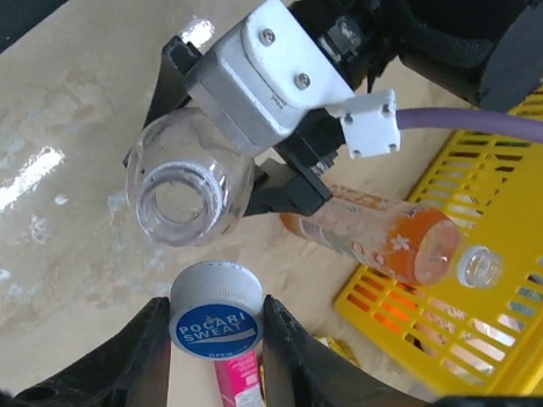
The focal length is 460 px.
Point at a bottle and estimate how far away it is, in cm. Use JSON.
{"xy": [409, 241], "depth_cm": 34.4}
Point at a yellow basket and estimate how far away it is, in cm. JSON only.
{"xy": [507, 338], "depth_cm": 39.5}
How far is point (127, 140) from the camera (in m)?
0.389
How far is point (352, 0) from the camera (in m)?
0.229
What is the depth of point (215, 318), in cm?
13.5
